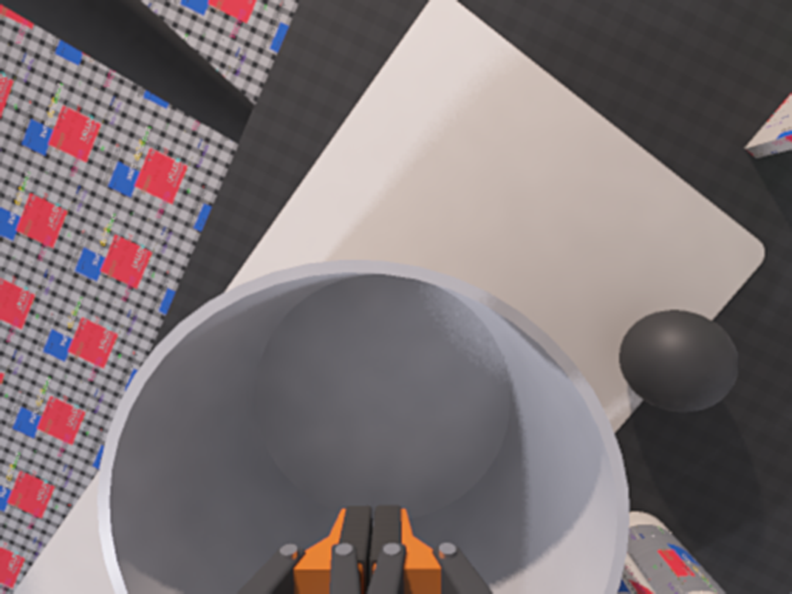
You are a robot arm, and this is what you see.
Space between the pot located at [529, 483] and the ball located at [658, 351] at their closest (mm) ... 64 millimetres
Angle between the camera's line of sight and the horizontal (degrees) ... 83°
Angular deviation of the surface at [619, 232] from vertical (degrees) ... 90°
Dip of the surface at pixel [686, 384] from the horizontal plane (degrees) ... 23°
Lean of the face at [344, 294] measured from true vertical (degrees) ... 90°
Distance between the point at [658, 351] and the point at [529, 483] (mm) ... 113 millimetres
